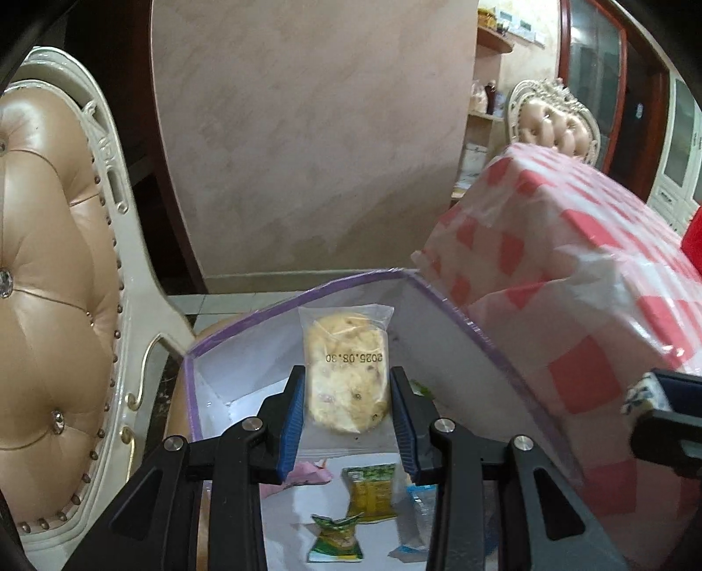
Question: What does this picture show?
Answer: It shows a gripper holding a packaged cookie above an open container of small packets in a furnished room.

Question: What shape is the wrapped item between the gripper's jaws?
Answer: It is roundish.

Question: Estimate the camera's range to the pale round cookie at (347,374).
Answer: 0.119 metres

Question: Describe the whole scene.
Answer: A black gripper holds a clear-wrapped cookie over an open white container with purple edging, which has several small packets inside. A cream chair with a tufted beige back is on the left, and a table with a red-and-white checked cover is on the right. Behind them are a plain beige wall, some shelves and another ornate chair.

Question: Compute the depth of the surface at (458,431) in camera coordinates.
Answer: 0.073 metres

